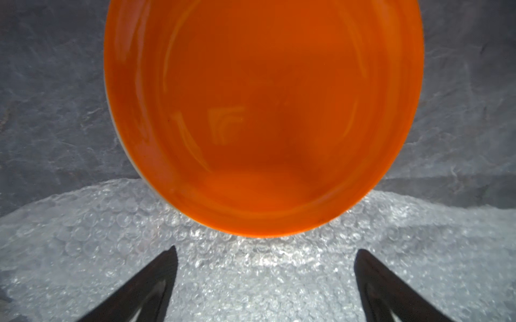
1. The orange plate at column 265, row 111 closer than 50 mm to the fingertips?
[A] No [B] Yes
A
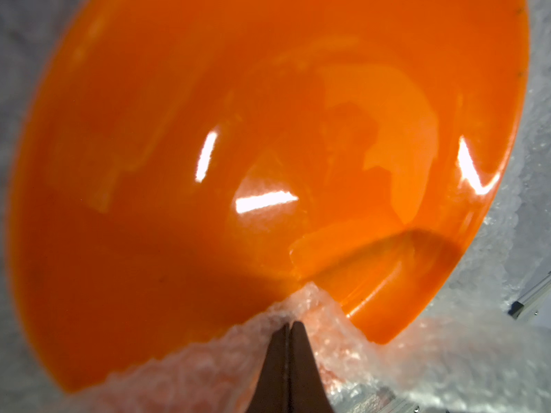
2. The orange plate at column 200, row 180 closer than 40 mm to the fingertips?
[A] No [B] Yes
A
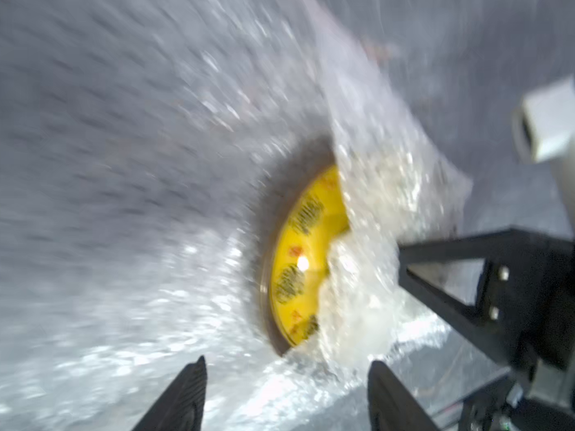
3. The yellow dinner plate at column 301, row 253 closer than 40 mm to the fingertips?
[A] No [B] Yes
A
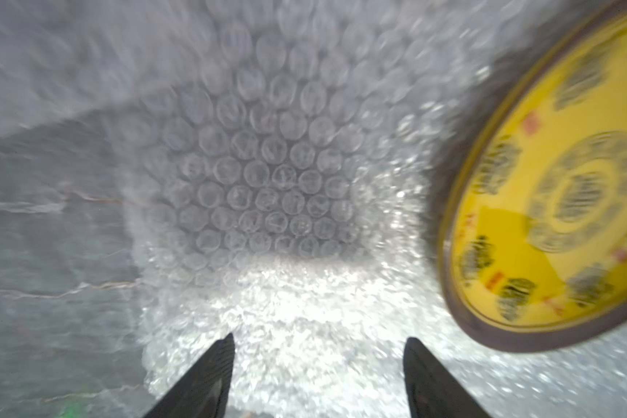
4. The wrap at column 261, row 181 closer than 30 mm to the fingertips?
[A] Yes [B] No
B
